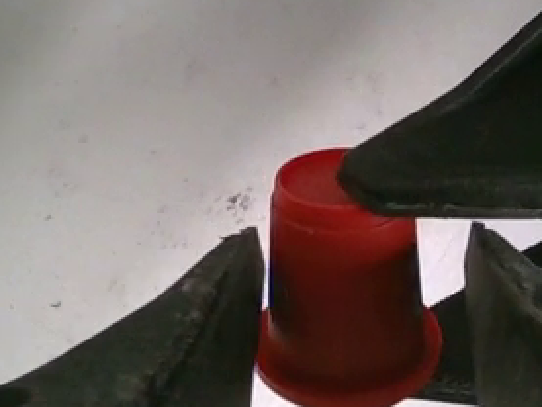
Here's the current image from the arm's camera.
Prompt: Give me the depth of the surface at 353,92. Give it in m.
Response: roughly 0.359 metres

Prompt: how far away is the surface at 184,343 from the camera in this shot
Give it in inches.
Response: roughly 3.9 inches

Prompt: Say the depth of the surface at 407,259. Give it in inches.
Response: roughly 5.3 inches

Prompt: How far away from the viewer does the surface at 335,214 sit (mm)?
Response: roughly 127 millimetres

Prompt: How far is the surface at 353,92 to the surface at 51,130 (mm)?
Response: roughly 137 millimetres

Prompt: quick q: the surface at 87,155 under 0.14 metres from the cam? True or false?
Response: false

